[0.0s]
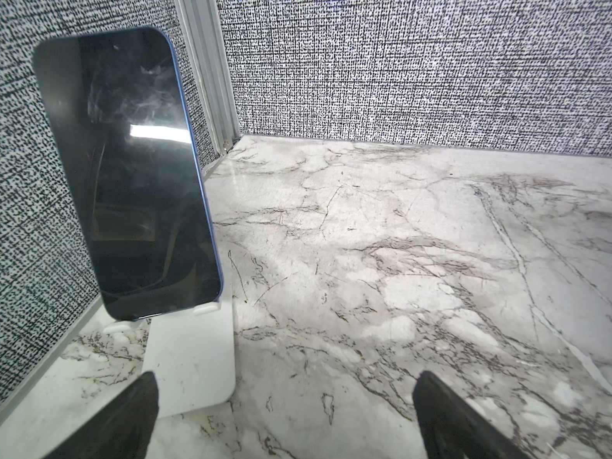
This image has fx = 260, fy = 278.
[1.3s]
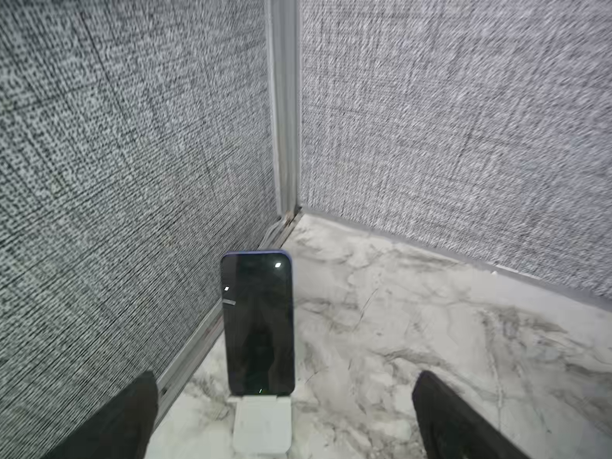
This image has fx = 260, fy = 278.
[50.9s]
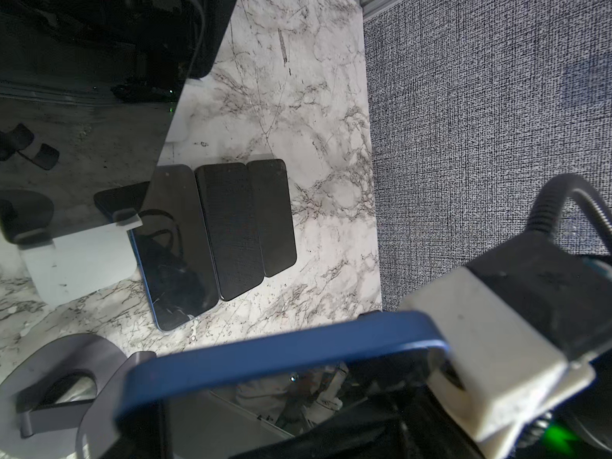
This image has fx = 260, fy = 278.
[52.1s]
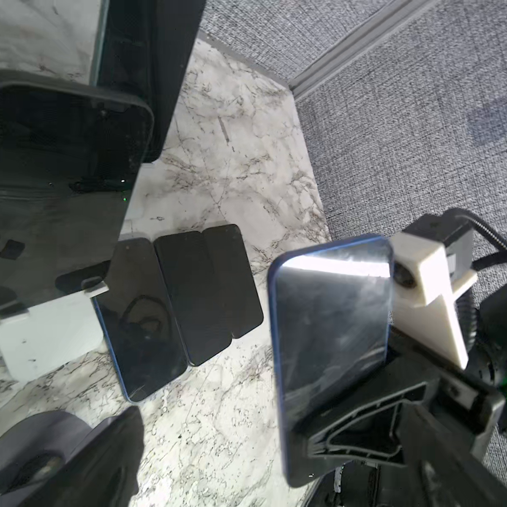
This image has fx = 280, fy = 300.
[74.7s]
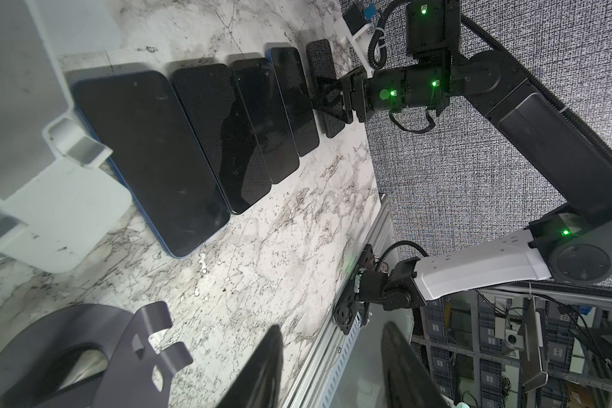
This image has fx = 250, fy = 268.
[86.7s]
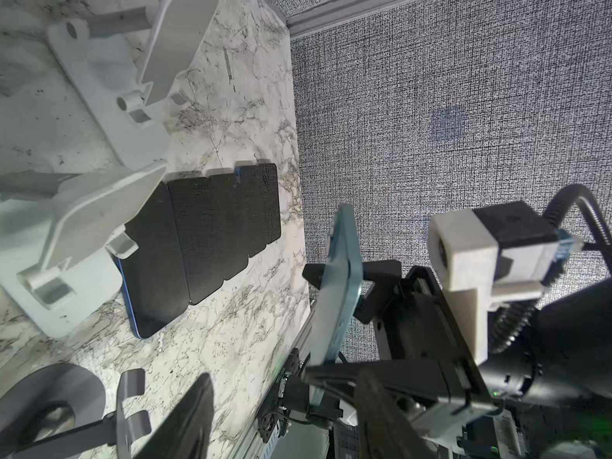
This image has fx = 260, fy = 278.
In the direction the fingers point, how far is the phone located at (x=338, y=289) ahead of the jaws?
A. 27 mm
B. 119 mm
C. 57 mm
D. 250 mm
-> C. 57 mm
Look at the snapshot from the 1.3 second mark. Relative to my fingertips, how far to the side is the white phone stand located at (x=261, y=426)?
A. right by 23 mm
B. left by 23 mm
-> B. left by 23 mm
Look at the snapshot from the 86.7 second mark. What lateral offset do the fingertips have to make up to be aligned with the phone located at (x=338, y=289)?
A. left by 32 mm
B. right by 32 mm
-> B. right by 32 mm
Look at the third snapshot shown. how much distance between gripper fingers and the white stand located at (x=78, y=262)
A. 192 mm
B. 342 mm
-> A. 192 mm
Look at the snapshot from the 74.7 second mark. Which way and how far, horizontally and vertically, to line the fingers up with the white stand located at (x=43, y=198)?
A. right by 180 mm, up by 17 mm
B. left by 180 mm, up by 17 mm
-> B. left by 180 mm, up by 17 mm
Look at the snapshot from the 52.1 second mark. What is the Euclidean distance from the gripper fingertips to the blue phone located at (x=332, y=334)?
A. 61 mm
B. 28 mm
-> A. 61 mm
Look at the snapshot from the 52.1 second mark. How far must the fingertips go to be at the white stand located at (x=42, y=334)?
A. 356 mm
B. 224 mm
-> B. 224 mm
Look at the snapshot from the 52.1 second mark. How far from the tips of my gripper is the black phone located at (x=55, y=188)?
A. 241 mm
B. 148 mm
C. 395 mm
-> B. 148 mm
